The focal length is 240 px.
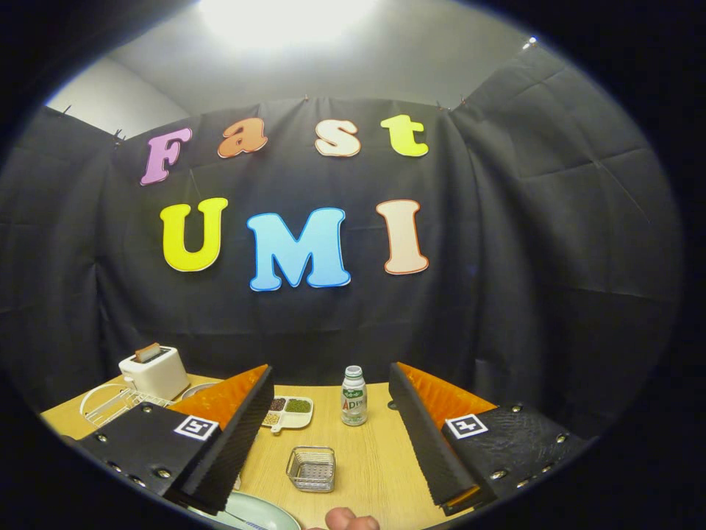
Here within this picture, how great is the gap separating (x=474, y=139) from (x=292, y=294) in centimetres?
103.9

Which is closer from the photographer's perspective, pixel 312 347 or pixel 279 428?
pixel 279 428

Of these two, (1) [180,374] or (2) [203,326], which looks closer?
(1) [180,374]

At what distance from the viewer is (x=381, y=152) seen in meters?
0.84

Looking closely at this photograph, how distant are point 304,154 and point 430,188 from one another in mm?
498

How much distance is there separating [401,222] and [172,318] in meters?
0.95

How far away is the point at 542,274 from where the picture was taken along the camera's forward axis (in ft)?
1.95

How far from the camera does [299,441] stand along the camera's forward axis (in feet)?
1.28

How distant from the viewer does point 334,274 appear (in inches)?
31.48

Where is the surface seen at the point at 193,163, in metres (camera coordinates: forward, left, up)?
(0.742, 0.636, 0.487)

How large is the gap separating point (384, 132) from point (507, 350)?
1.06 metres

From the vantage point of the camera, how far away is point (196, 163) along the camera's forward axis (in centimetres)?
74.4

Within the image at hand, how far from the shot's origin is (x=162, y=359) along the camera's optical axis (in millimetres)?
471

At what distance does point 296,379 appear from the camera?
30.13 inches

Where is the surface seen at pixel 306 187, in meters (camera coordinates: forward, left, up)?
(0.802, 0.161, 0.316)

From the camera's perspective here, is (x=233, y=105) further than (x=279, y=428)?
Yes

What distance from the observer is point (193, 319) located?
0.72m

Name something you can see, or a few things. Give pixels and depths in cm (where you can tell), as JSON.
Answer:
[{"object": "wooden table", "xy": [373, 471]}, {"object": "white wire dish rack", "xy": [112, 403]}, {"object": "white toaster", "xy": [155, 372], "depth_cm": 42.0}, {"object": "pale green plate", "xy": [259, 510]}, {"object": "small wire basket", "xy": [311, 467]}, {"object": "small bottle", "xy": [354, 396], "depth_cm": 44.1}]
